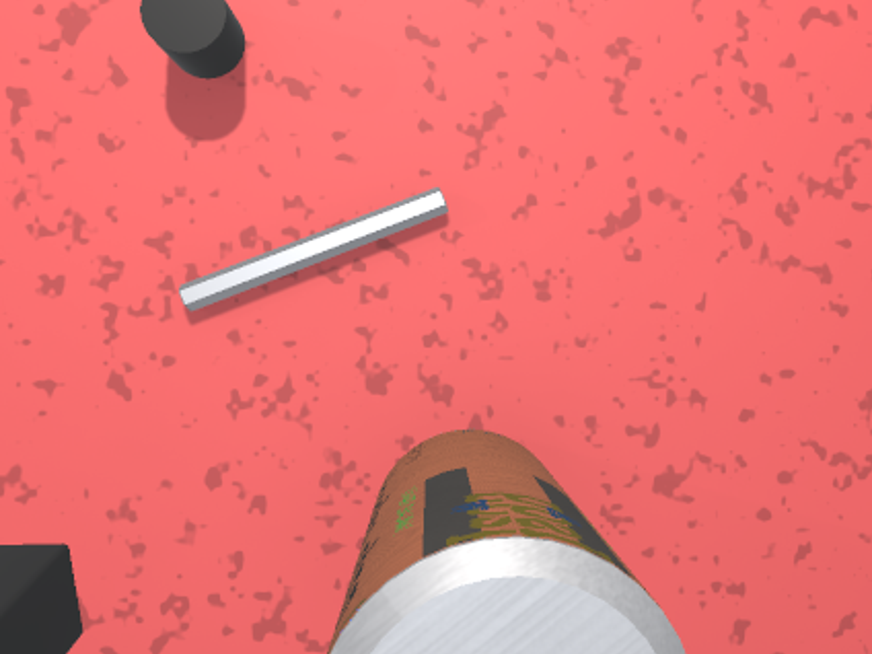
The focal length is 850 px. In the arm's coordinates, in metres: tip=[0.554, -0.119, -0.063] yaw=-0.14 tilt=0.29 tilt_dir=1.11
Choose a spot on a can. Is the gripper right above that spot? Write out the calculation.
Can: at (494, 597)
Spot straight below the gripper: (502, 542)
Offset right in the image ≈ -0.002 m
Offset up in the image ≈ -0.006 m
Image right, in the arm's axes = (cos(yaw), sin(yaw)) = (cos(-0.14), sin(-0.14)) = (0.990, -0.140)
Image up, in the arm's axes = (-sin(yaw), cos(yaw)) = (0.140, 0.990)
Move = offset right · image right + offset up · image up = -0.002 · (0.990, -0.140) + (-0.006) · (0.140, 0.990) = (-0.003, -0.006) m
Target = tip + move = (0.554, -0.119) + (-0.003, -0.006) = (0.551, -0.125) m
Distance to move = √((-0.003)² + (-0.006)²) = 0.007 m
Lined up (within 0.02 m)? 0.007 < 0.02, so yes
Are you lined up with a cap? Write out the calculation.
Cap: at (192, 23)
Spot straight below the gripper: (502, 542)
Offset right in the image ≈ -0.067 m
Offset up in the image ≈ 0.108 m
Image right, in the arm's axes = (cos(yaw), sin(yaw)) = (cos(-0.14), sin(-0.14)) = (0.990, -0.140)
Image up, in the arm's axes = (-sin(yaw), cos(yaw)) = (0.140, 0.990)
Move = offset right · image right + offset up · image up = -0.067 · (0.990, -0.140) + 0.108 · (0.140, 0.990) = (-0.051, 0.116) m
Target = tip + move = (0.554, -0.119) + (-0.051, 0.116) = (0.503, -0.003) m
Distance to move = √((-0.051)² + 0.116²) = 0.127 m
Lined up (within 0.02 m)? 0.127 ≥ 0.02, so no
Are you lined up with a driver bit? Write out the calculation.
Driver bit: at (313, 249)
Spot straight below the gripper: (502, 542)
Offset right in the image ≈ -0.041 m
Offset up in the image ≈ 0.052 m
Image right, in the arm's axes = (cos(yaw), sin(yaw)) = (cos(-0.14), sin(-0.14)) = (0.990, -0.140)
Image up, in the arm's axes = (-sin(yaw), cos(yaw)) = (0.140, 0.990)
Move = offset right · image right + offset up · image up = -0.041 · (0.990, -0.140) + 0.052 · (0.140, 0.990) = (-0.033, 0.057) m
Target = tip + move = (0.554, -0.119) + (-0.033, 0.057) = (0.521, -0.062) m
Distance to move = √((-0.033)² + 0.057²) = 0.066 m
Lined up (within 0.02 m)? 0.066 ≥ 0.02, so no
